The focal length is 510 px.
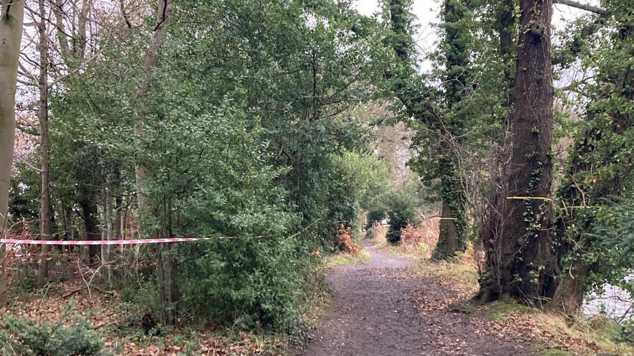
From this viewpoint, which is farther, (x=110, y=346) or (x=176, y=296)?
(x=176, y=296)

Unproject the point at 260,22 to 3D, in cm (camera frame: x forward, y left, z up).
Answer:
(955, 105, 289)

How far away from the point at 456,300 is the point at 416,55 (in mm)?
6650

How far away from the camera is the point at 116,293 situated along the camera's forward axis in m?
9.65

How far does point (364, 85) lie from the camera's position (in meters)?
10.8

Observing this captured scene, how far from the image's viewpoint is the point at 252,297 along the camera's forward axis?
6865 millimetres

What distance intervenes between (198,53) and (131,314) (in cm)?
486

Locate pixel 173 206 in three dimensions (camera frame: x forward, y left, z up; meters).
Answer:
(6.90, 1.91, -0.38)

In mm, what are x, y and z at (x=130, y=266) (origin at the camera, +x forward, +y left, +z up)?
(9063, 3253, -1537)

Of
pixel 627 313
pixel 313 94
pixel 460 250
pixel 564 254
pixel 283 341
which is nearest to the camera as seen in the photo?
pixel 627 313

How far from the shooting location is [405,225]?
26426mm

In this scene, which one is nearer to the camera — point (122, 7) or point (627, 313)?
point (627, 313)

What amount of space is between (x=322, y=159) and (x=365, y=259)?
12.4 m

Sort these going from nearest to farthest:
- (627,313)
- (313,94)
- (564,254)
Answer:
(627,313) < (564,254) < (313,94)

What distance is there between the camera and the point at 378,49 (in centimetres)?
1030

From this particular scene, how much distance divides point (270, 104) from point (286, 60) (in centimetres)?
90

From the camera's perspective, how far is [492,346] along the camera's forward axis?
7160 millimetres

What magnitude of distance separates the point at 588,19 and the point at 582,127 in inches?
162

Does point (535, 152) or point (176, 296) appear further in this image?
point (535, 152)

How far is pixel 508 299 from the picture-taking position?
9.08m

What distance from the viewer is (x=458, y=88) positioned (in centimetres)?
1343

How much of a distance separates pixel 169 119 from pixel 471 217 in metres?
7.11

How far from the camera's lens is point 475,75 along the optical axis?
12625 millimetres
